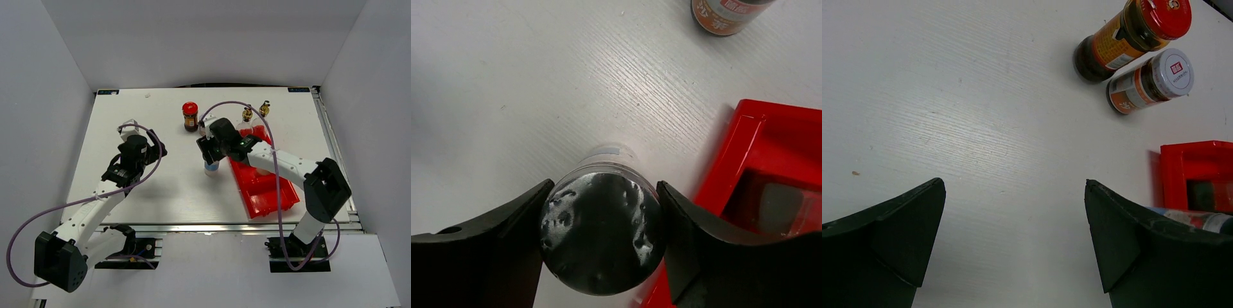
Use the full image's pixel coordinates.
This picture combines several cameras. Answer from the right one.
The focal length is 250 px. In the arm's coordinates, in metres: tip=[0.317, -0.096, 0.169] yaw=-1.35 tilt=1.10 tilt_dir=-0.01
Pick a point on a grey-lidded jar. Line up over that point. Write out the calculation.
Grey-lidded jar: pixel (1150, 80)
Spot straight below the gripper: (963, 191)
Error right in the image: about 0.209 m
Error up in the image: about 0.138 m
Image right, in the arm's axes = (cos(yaw), sin(yaw)) = (cos(-1.35), sin(-1.35)) = (0.219, -0.976)
Image up, in the arm's axes = (-sin(yaw), cos(yaw)) = (0.976, 0.219)
Move = error right * image right + error up * image up = 0.209 * (0.219, -0.976) + 0.138 * (0.976, 0.219) = (0.180, -0.174) m
Target = tip + move = (0.317, -0.096) + (0.180, -0.174) = (0.497, -0.270) m
Length of the move = sqrt(0.180^2 + (-0.174)^2) = 0.250 m
Lined up to begin with (within 0.02 m)? 0.250 >= 0.02, so no
